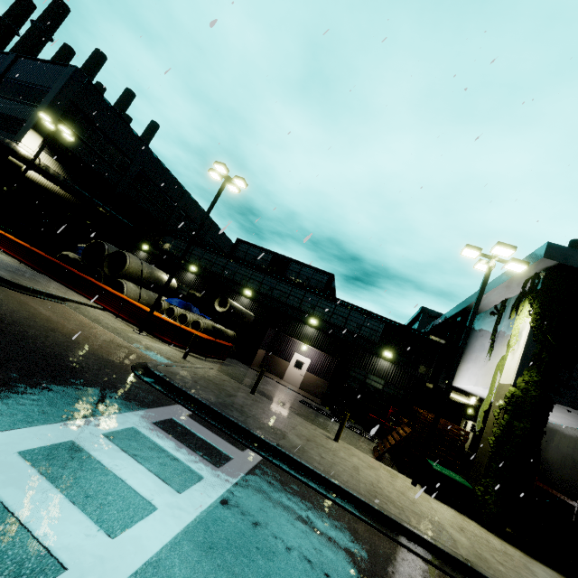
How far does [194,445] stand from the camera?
643 centimetres

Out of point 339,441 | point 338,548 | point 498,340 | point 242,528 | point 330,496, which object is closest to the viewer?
point 242,528

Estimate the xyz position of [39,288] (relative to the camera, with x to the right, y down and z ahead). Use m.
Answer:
(-11.52, -0.02, 13.34)

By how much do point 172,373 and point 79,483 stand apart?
21.1 ft

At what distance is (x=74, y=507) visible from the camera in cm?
352

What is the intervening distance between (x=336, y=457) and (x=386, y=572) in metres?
4.43

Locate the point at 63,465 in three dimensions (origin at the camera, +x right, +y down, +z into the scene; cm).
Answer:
(-318, 249, 408)

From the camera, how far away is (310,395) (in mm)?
22859

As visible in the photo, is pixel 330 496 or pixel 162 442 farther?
pixel 330 496

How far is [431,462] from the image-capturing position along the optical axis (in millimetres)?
11219

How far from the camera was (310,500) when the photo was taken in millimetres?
6477

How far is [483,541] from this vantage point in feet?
27.6

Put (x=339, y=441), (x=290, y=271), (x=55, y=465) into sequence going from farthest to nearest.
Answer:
(x=290, y=271) → (x=339, y=441) → (x=55, y=465)

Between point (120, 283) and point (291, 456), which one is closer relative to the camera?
point (291, 456)

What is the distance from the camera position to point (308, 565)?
4.44 meters

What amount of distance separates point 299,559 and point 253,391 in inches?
340

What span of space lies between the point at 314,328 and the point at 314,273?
6.56 m

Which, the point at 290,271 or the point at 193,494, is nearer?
the point at 193,494

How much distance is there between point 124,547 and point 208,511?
1494 mm

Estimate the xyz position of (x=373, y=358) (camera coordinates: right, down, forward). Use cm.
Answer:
(615, 510, 2106)

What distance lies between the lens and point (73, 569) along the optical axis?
2.84 metres

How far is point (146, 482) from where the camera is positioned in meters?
4.54

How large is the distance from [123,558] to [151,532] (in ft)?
1.72
